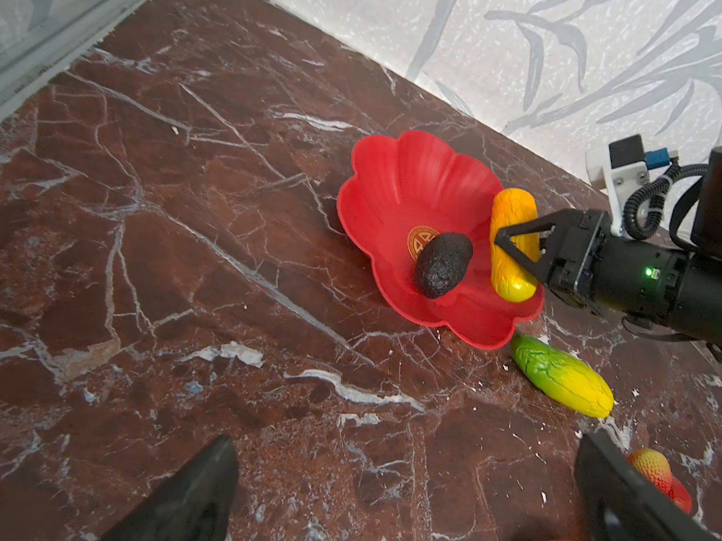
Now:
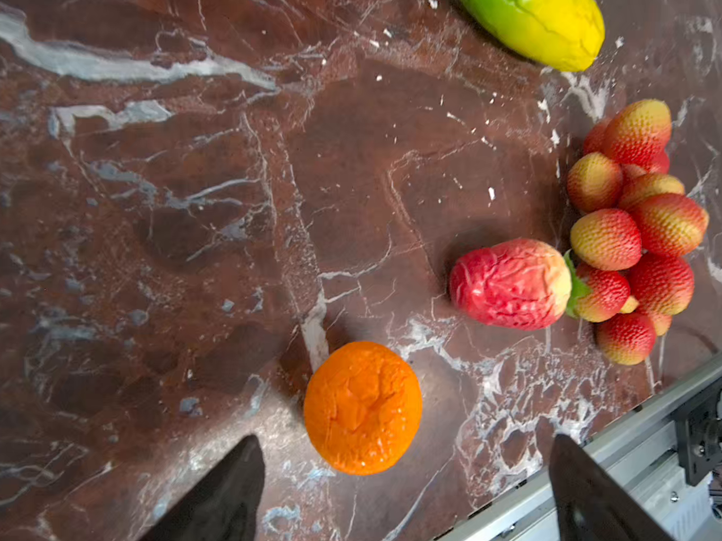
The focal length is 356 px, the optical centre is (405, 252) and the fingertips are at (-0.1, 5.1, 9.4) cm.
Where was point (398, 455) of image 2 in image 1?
out of view
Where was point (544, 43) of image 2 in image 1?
[573, 400]
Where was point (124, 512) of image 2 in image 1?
out of view
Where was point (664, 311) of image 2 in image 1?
out of view
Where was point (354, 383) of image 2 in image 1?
out of view
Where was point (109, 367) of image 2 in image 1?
out of view
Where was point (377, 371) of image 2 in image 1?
out of view
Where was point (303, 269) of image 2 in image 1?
[423, 527]
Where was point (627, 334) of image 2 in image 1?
out of view
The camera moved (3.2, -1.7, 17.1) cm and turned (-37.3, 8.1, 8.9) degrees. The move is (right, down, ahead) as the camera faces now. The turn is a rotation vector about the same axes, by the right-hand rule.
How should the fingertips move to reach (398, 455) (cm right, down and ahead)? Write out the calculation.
Match in image 1: out of view, so can't triangulate
Estimated depth ≈ 14.0 cm
Right of the camera ≈ -0.3 cm
Down from the camera ≈ 7.4 cm
From the fingertips = (right, down, depth) − fingertips = (-0.3, 7.4, 14.0) − (-0.1, 5.1, 9.4) = (-0.2, 2.3, 4.6) cm
Is that point where the fingertips would close? no
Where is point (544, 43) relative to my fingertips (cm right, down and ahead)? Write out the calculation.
Match in image 1: (573, 400)
Lens distortion: small, but non-square pixels can throw off triangulation
Estimated depth ≈ 21.9 cm
Right of the camera ≈ 8.6 cm
Down from the camera ≈ -12.1 cm
From the fingertips = (right, down, depth) − fingertips = (8.6, -12.1, 21.9) − (-0.1, 5.1, 9.4) = (8.7, -17.2, 12.5) cm
Is that point where the fingertips would close? no
